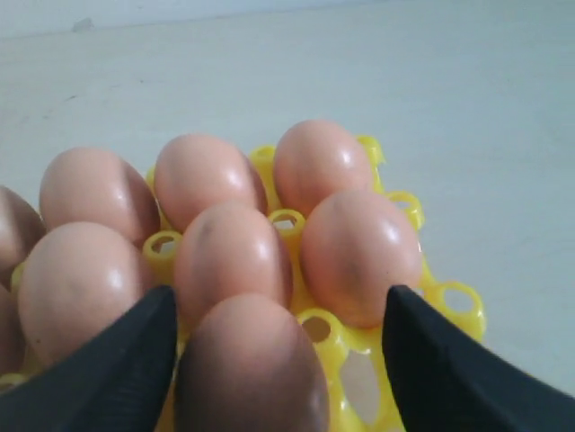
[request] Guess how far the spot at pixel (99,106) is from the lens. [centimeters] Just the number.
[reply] 33.5
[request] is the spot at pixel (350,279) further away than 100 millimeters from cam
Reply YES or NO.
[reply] YES.
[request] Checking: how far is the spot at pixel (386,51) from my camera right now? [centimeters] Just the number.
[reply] 37.4
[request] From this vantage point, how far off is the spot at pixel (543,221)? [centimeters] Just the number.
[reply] 22.7
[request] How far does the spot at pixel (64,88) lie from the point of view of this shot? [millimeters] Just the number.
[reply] 356
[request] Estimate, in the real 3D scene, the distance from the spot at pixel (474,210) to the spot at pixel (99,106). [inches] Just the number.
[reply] 10.6
